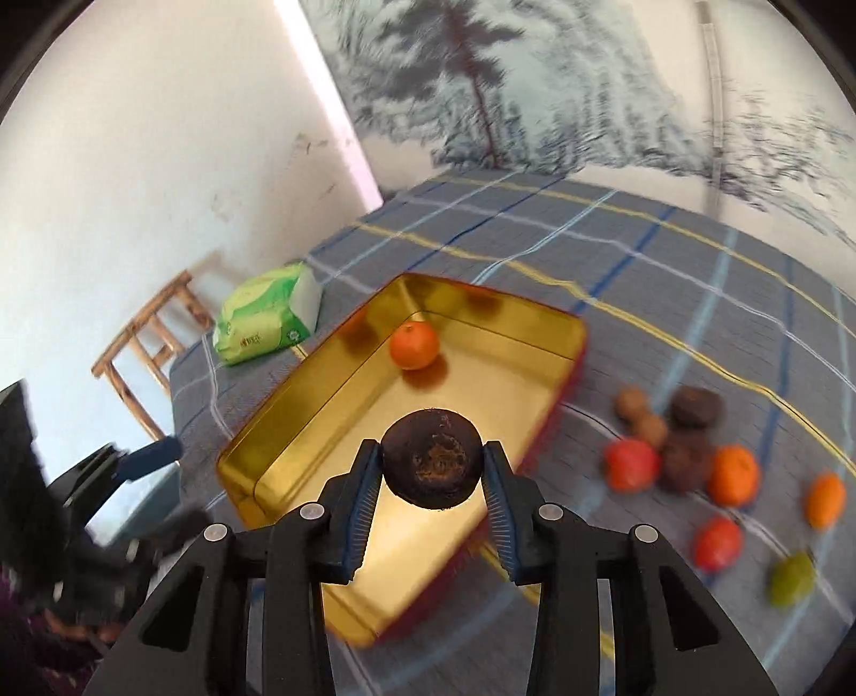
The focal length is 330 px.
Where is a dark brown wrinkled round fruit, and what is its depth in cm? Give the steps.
Pixel: (432, 467)
Edges: (382, 462), (482, 456)
Span in pixels = √((482 − 382)² + (462 − 456)²) = 100 px
True span ≈ 3.5 cm
Distance = focal length × true span / span in pixels = 330 × 3.5 / 100 = 11.6 cm
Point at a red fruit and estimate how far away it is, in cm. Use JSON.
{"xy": [631, 460], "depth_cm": 15.2}
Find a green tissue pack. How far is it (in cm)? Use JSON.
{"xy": [272, 310], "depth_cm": 32.3}
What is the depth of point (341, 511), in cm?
7.8
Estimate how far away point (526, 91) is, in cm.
46.9
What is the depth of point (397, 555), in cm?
18.0
